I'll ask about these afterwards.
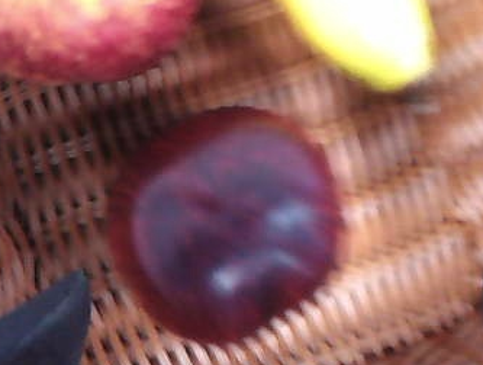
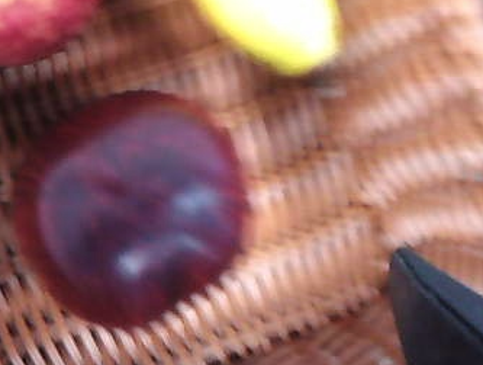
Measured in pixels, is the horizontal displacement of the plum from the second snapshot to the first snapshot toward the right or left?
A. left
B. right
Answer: B
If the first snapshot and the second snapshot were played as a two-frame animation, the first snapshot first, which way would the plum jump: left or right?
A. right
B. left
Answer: B
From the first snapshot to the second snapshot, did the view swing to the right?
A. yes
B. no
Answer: A
